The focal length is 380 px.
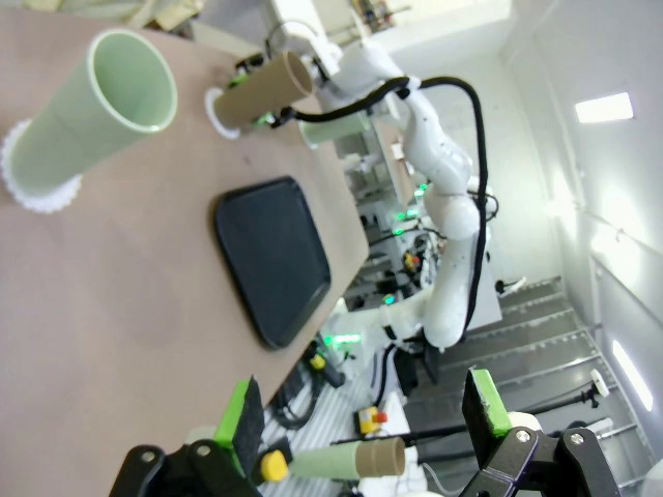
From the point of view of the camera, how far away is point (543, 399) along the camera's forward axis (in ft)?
11.04

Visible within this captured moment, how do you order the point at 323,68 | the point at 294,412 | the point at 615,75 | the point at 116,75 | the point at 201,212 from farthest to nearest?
the point at 615,75 > the point at 294,412 > the point at 323,68 > the point at 201,212 > the point at 116,75

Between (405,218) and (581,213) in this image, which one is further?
(581,213)

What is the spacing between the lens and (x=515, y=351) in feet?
13.78

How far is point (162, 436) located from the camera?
1.117 feet

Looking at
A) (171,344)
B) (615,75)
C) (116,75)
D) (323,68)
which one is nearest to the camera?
(116,75)

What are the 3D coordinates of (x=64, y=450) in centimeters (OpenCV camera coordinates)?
(-23.0, 17.0, 23.4)

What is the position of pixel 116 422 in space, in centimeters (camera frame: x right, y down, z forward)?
(-20.7, 16.2, 29.6)

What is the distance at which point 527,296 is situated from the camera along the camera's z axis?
4.98 metres

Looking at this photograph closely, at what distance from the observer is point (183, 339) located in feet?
1.37

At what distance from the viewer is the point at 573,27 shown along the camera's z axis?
8.748 ft

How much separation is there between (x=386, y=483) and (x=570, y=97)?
13.621 feet

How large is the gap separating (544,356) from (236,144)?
445.7 cm

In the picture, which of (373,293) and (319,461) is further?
(373,293)

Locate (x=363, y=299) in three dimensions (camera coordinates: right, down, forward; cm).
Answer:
(26.1, 37.2, 306.2)

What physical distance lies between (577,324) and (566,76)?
3.00 m

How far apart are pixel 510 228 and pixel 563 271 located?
1024 mm

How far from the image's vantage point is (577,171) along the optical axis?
3.65 m

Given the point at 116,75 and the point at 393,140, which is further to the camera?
the point at 393,140

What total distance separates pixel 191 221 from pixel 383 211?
81.25 inches

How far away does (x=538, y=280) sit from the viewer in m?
5.14

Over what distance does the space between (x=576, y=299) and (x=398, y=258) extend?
3.49 m

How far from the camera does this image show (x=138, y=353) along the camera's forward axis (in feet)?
1.15
